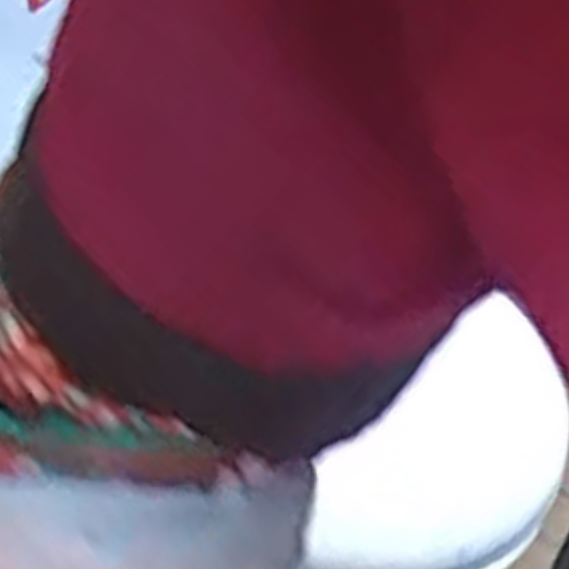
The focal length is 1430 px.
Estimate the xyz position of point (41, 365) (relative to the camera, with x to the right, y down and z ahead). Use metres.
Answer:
(-0.049, 0.016, 0.288)

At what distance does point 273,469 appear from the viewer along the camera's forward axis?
30.5 cm

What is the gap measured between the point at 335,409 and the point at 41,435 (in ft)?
0.204

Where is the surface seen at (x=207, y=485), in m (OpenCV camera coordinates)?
(-0.016, 0.041, 0.300)

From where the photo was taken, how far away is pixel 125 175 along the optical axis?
0.923 ft

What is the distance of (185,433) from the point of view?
11.49 inches

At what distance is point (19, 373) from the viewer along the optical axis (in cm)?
29.1

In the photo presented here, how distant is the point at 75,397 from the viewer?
0.283 metres

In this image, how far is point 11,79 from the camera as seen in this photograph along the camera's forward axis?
104.0 centimetres

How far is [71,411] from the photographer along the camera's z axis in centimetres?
28.7

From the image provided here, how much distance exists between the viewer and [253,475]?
0.303 m

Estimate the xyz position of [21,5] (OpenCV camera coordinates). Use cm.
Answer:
(-19.1, -20.3, 101.8)

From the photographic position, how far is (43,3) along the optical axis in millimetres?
1045
